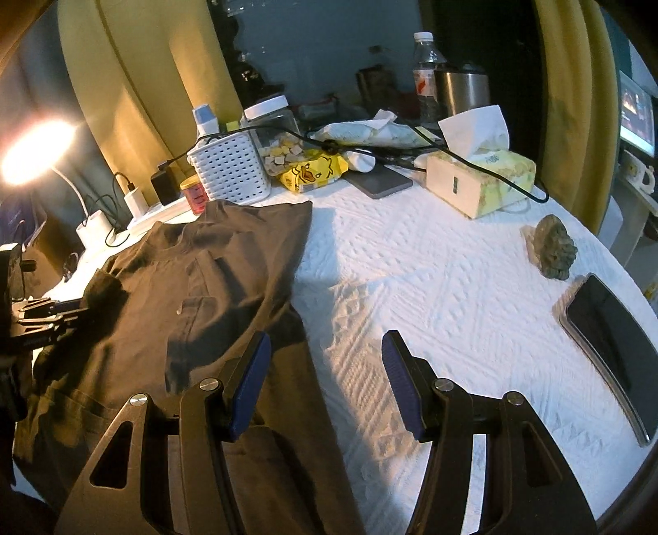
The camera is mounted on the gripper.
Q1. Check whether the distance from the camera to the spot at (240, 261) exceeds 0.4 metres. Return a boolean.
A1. False

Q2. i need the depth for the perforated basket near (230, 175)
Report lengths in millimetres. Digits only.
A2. 340

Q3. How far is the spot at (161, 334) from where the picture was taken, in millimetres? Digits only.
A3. 207

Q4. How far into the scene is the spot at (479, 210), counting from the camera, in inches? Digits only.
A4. 8.7

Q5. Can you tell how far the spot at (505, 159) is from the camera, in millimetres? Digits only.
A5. 218

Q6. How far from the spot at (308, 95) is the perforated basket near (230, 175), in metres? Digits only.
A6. 0.397

